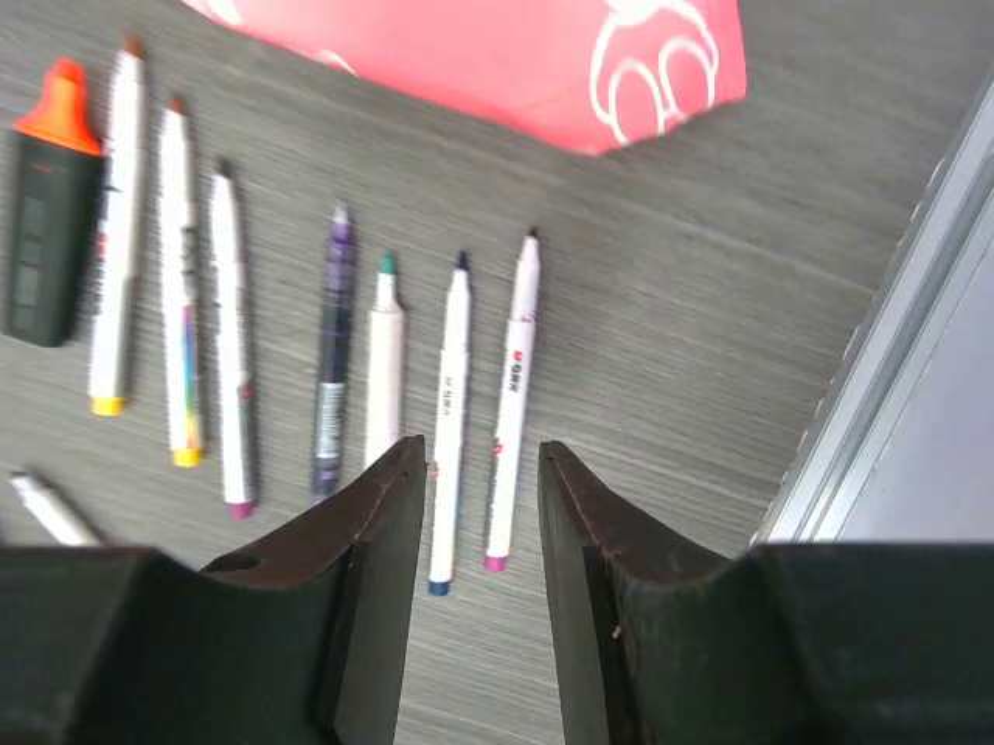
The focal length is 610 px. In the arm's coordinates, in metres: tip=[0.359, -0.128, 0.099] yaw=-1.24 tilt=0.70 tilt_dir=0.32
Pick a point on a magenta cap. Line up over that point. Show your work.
Magenta cap: at (491, 562)
Spot straight below the gripper: (481, 387)
Gap right in the image ~ 0.003 m
Gap up in the image ~ -0.070 m
Image right, in the arm's axes = (cos(yaw), sin(yaw)) = (cos(-1.24), sin(-1.24)) = (0.325, -0.946)
Image up, in the arm's axes = (-sin(yaw), cos(yaw)) = (0.946, 0.325)
Move = gap right * image right + gap up * image up = 0.003 * (0.325, -0.946) + (-0.070) * (0.946, 0.325) = (-0.065, -0.026) m
New position = tip + move = (0.359, -0.128) + (-0.065, -0.026) = (0.294, -0.154) m
Length of the move = sqrt((-0.065)**2 + (-0.026)**2) = 0.070 m
Lined up before moving (within 0.02 m)? 0.070 >= 0.02, so no
